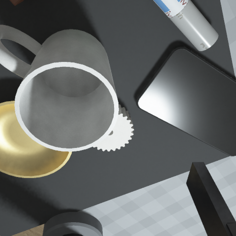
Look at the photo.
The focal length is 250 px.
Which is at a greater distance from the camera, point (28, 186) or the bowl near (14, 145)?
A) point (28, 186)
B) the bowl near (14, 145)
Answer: A
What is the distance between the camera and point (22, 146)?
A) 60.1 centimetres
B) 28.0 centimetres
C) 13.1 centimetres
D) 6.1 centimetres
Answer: B
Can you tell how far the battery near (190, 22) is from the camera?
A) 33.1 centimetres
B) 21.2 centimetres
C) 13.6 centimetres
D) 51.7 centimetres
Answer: B
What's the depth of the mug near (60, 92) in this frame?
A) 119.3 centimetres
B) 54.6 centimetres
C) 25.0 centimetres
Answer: C
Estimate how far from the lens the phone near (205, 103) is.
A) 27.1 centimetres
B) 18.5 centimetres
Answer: A
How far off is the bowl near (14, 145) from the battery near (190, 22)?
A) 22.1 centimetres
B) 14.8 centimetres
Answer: A
